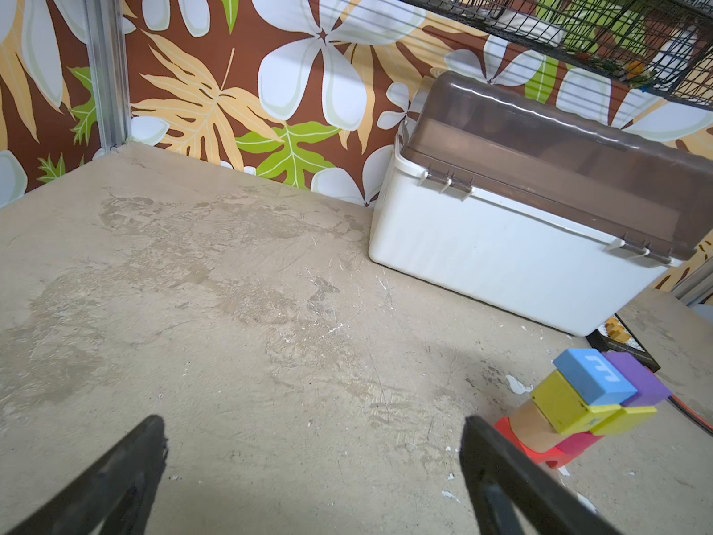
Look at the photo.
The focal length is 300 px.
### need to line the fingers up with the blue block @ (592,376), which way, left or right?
right

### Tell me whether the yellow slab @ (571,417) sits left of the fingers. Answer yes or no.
no

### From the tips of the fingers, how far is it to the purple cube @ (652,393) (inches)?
9.2 inches

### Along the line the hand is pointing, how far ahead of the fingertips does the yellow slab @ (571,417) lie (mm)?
69 millimeters

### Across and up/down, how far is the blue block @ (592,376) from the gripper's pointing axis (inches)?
6.9 inches to the right, 2.1 inches down

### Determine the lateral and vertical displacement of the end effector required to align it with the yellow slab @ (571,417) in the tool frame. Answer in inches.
6.7 inches to the right, 3.2 inches down

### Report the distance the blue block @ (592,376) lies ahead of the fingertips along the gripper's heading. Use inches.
2.9 inches

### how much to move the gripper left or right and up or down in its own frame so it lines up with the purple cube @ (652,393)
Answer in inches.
8.4 inches to the right, 2.5 inches down

